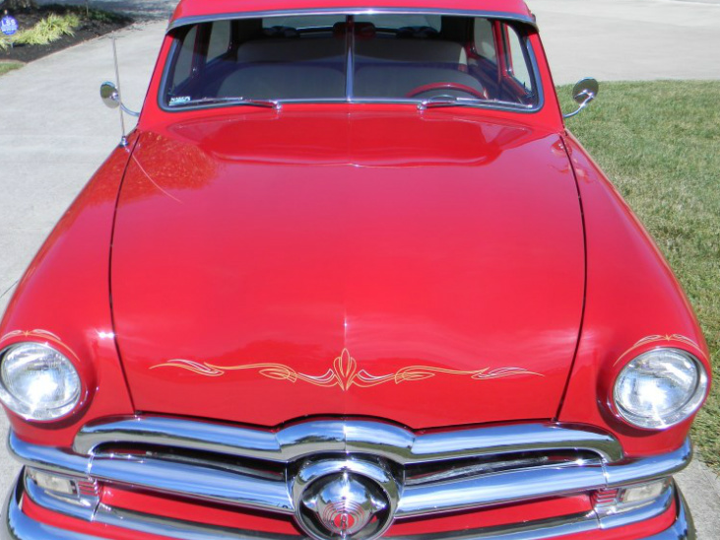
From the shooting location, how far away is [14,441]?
2.00m

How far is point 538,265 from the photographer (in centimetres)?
209

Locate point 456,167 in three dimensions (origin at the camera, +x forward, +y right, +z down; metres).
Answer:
(2.61, 0.31, -0.33)

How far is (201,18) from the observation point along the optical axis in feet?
10.9

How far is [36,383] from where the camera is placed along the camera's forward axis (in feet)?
6.30

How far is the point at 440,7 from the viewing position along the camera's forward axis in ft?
10.7

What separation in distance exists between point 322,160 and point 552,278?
2.96 feet

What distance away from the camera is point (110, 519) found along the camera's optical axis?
1.95 m

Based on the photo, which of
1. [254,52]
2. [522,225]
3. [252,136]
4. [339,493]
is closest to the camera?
[339,493]

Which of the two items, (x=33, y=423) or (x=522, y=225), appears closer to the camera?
(x=33, y=423)

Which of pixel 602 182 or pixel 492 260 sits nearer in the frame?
pixel 492 260

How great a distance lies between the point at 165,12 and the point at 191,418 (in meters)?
17.0

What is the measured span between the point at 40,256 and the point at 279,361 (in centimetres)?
83

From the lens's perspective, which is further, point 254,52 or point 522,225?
point 254,52

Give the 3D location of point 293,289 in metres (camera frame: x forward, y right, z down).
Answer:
(1.97, -0.16, 0.05)

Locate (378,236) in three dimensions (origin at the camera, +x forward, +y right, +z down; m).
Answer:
(2.16, 0.05, -0.09)

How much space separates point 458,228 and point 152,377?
915 mm

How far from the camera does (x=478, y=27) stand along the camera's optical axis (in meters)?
3.61

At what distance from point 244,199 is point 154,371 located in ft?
2.23

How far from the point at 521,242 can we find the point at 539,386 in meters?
0.46

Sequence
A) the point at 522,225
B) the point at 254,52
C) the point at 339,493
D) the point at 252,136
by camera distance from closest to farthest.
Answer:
the point at 339,493 < the point at 522,225 < the point at 252,136 < the point at 254,52

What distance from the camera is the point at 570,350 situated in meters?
1.91

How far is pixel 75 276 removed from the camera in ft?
6.77
